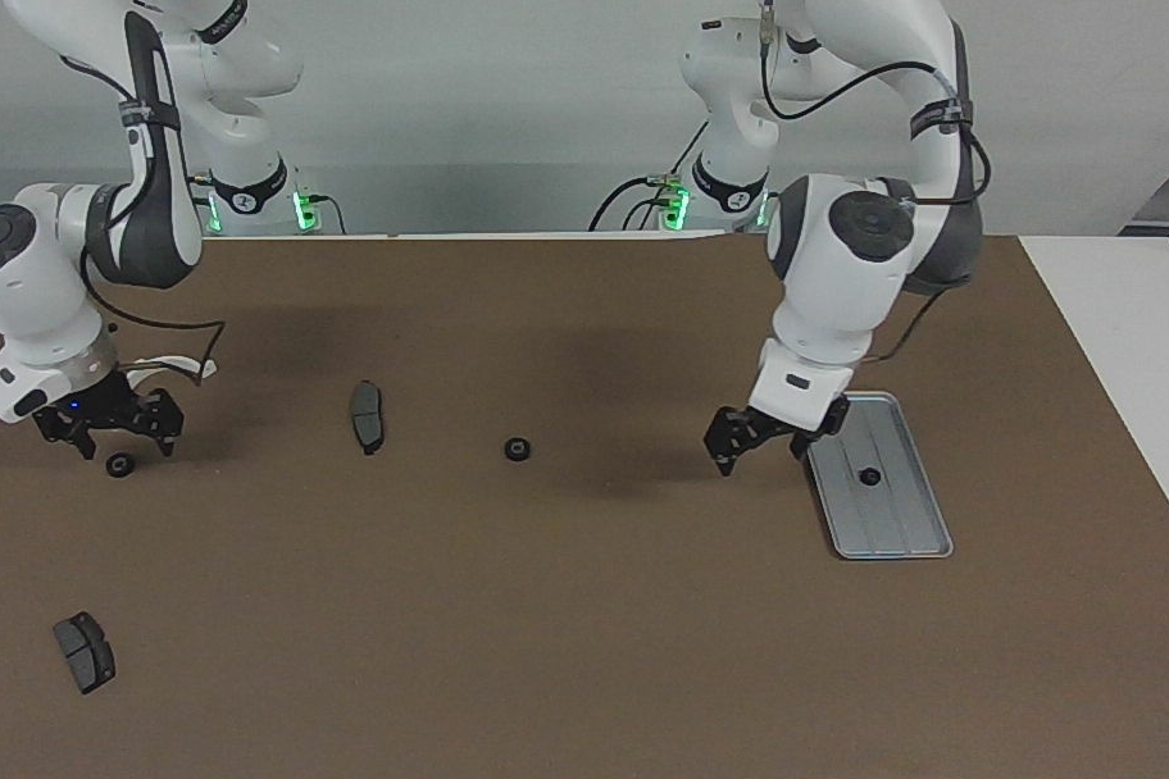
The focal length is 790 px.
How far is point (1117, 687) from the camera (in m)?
0.861
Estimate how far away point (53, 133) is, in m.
1.775
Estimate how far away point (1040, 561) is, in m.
0.943
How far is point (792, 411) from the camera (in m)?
0.702
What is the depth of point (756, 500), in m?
0.981
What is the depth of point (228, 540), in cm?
93.4
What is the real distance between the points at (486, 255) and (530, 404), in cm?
28.5
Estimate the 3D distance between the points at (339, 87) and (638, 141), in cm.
70.2
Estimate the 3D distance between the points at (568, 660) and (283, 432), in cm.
46.0
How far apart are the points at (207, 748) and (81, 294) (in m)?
0.470
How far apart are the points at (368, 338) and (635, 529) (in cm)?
46.0
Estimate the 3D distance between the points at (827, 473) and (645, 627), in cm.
31.8
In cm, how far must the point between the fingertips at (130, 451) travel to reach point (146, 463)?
5.4
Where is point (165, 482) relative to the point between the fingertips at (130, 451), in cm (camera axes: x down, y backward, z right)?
4.1, -3.7, 2.7
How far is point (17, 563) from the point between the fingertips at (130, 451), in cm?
17.5
